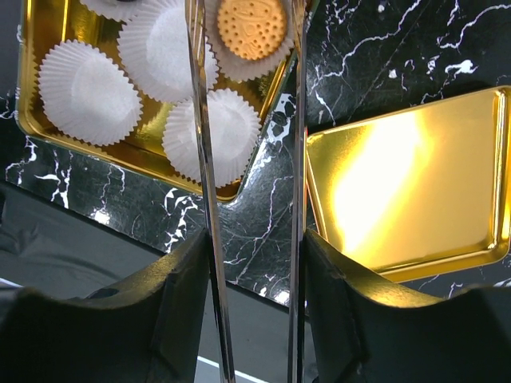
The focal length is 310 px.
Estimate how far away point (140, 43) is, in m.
0.22
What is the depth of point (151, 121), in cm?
26.4
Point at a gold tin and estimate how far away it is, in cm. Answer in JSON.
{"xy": [410, 195], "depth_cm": 29.3}
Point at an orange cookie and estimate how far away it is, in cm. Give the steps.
Location: (252, 25)
Endpoints: (219, 29), (286, 29)
Size in the image = 286 - 219 = 67 px
Real size ≈ 4.8 cm
Depth = focal length × real size / size in the image = 310 × 4.8 / 67 = 22.2 cm
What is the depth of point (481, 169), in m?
0.28
